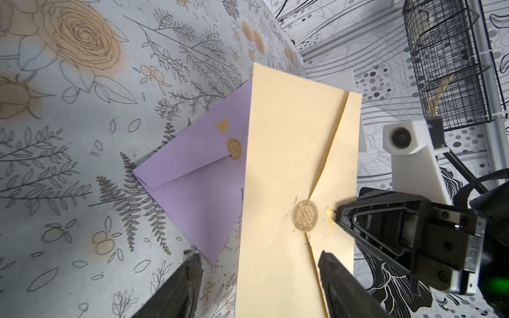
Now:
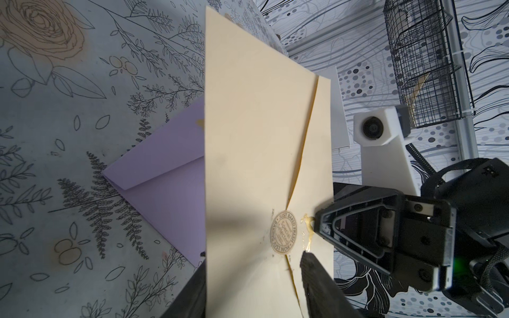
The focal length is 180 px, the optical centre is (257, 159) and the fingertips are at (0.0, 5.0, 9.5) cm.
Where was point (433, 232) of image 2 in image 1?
[457, 238]
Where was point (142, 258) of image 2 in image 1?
[165, 253]
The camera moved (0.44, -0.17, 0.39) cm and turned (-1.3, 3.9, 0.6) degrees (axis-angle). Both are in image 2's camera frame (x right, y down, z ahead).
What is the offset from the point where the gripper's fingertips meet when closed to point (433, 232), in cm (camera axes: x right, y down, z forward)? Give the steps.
Same point in image 1: (457, 238)
Lens distortion: small
Corrected for the turn = (457, 238) rotated by (1.3, -3.9, -0.6) degrees = (431, 226)
Shift in y = 226 - 232 = -6 px, too small to triangulate
Estimated depth: about 13.7 cm
Right of the camera: about 13.5 cm
Down from the camera: about 5.2 cm
From the fingertips = (right, down, depth) - fingertips = (13.5, 5.2, 13.7) - (0.0, 5.0, 9.5) = (13.5, 0.2, 4.2) cm
Between the fingers? no
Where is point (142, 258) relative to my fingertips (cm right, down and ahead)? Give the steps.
Same point in image 1: (165, 253)
Lens distortion: small
Corrected for the turn = (165, 253) rotated by (1.3, -3.9, -0.6) degrees = (151, 252)
Shift in x = 151 - 142 = 9 px, too small to triangulate
Estimated depth: about 12.8 cm
Right of the camera: about -8.2 cm
Down from the camera: about 6.6 cm
From the fingertips = (right, down, depth) - fingertips = (-8.2, 6.6, 12.8) - (0.0, 5.0, 9.5) = (-8.2, 1.6, 3.3) cm
Between the fingers? no
